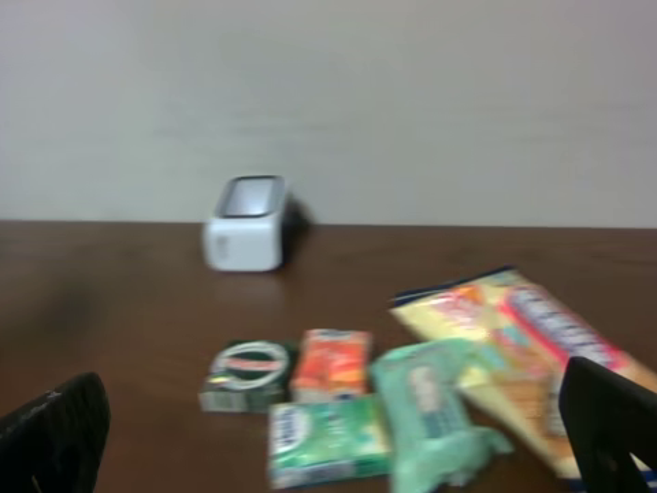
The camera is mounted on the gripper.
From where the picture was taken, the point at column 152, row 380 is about 38.6 centimeters away.
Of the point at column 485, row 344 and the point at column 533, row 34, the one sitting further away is the point at column 533, row 34.
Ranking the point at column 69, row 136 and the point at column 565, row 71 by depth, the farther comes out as the point at column 69, row 136.
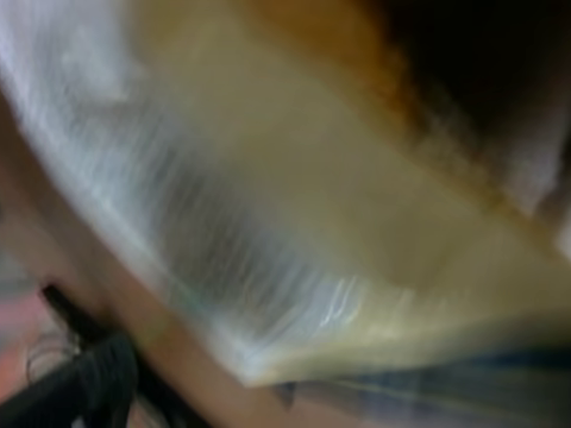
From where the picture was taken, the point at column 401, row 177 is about 10.0 centimeters away.
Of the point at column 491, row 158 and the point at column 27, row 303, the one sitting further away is the point at column 27, row 303.
